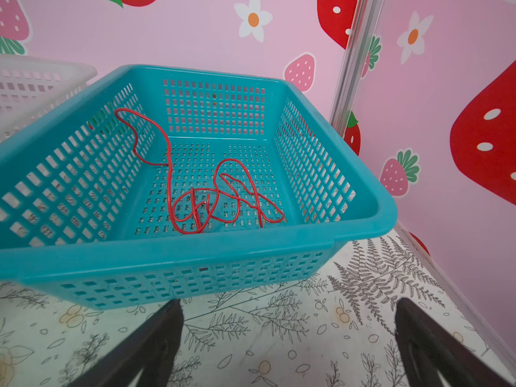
<question>Find the blue basket. Give the pixel, then the depth in millimetres.</question>
<answer>[184, 254], 103 millimetres</answer>
